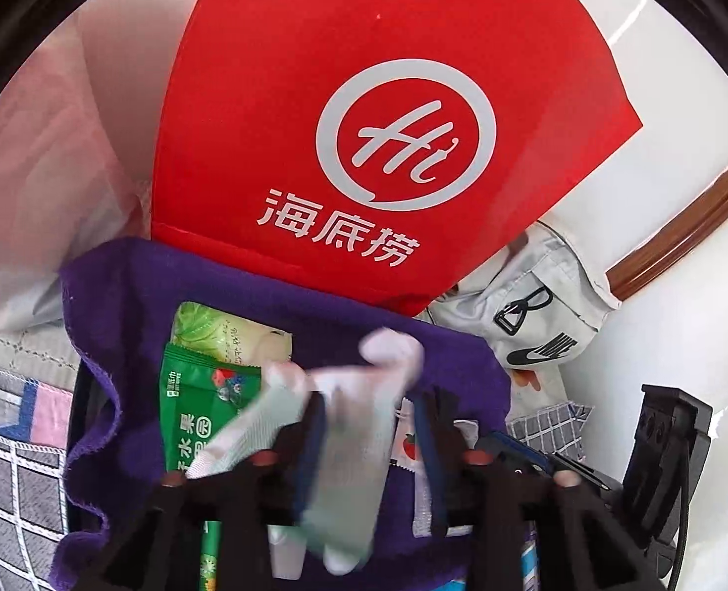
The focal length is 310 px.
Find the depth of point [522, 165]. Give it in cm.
14.0 cm from the camera.
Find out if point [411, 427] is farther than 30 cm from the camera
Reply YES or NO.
NO.
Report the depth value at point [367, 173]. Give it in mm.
Depth: 141 mm.
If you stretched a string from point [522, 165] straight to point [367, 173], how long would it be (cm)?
I get 8.5 cm.
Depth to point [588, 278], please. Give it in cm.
26.7 cm from the camera.
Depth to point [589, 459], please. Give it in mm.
Somewhere near 452 mm.
